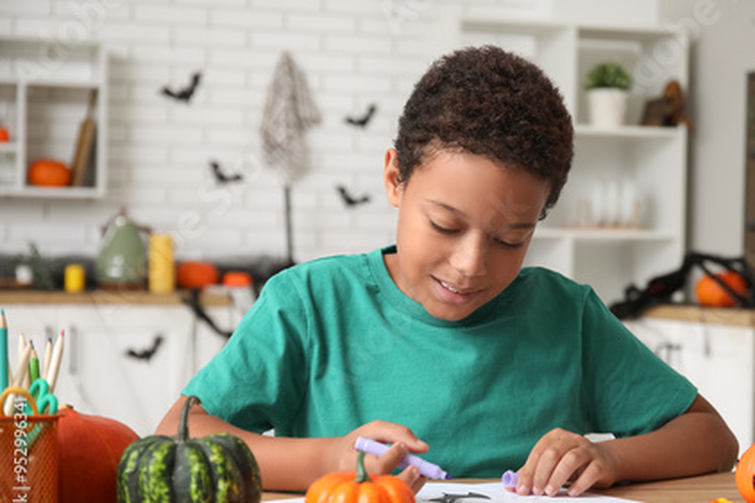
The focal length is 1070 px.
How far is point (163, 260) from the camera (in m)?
4.457
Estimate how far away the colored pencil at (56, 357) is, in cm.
96.5
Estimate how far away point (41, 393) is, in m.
0.938
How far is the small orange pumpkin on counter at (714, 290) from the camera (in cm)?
383.6
